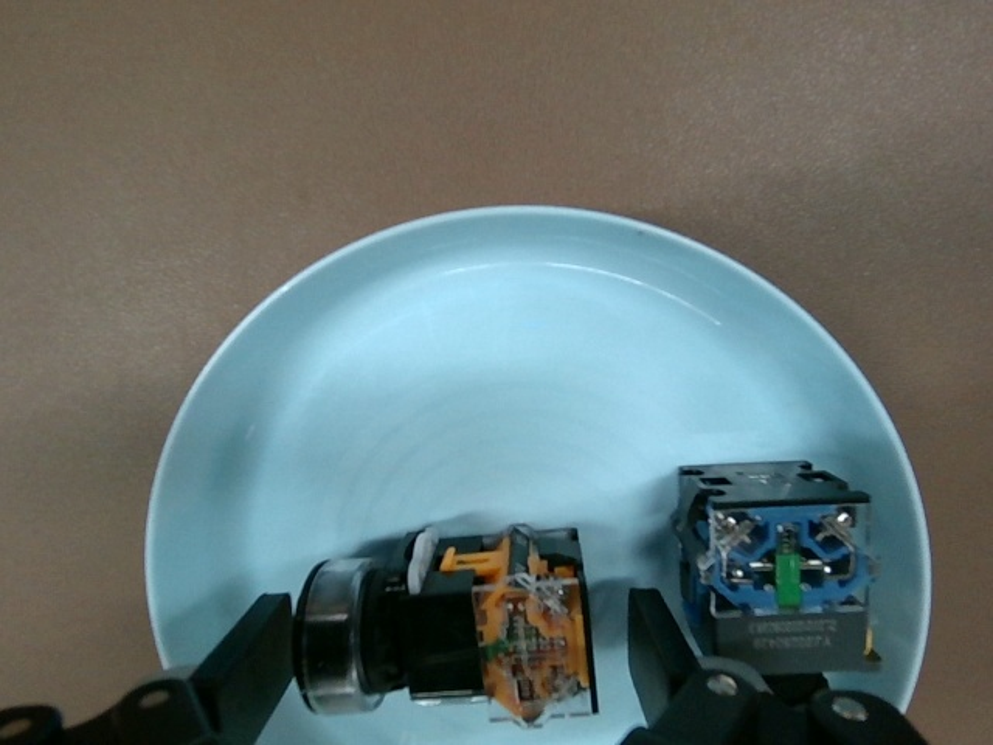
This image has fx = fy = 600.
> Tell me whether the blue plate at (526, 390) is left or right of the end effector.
Right
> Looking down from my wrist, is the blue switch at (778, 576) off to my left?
No
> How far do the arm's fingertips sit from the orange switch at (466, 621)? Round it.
0.03 meters
